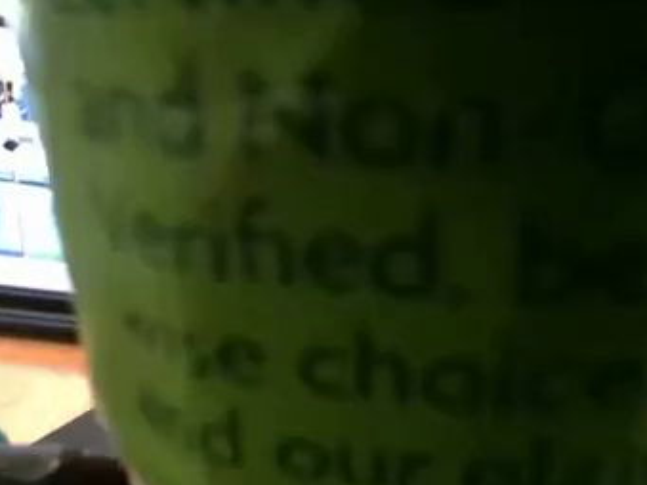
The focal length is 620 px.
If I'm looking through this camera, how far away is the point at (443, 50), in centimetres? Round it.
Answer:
5
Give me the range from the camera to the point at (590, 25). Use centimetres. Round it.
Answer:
5
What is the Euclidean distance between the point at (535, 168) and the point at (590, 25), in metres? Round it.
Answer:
0.01
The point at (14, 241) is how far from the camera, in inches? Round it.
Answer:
104
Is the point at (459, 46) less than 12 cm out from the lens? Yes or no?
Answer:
Yes.
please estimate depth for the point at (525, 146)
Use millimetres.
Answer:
48
